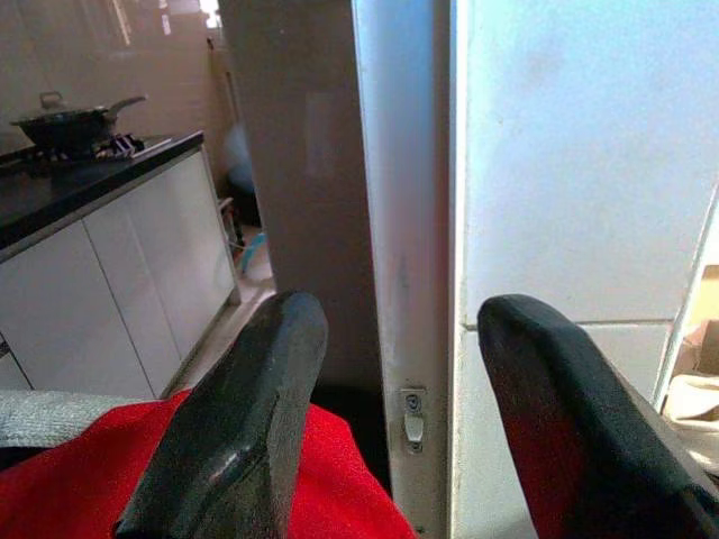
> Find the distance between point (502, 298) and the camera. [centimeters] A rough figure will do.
roughly 10 centimeters
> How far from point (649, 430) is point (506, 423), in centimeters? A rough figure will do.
roughly 3 centimeters
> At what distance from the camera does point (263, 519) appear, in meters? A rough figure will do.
roughly 0.06 meters
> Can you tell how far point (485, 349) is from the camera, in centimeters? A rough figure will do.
roughly 10 centimeters
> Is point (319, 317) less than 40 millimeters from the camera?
nope
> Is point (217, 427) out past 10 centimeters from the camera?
nope
